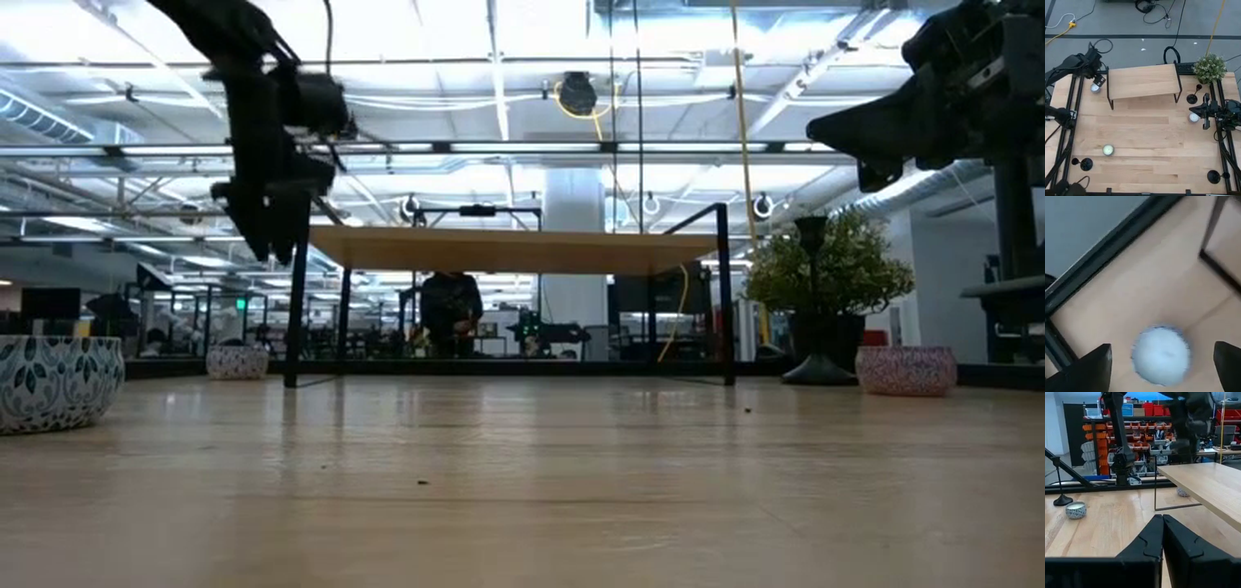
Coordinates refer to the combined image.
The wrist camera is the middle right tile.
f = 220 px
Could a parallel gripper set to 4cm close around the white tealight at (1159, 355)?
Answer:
No.
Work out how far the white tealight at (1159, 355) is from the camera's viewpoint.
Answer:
20.9cm, roughly.
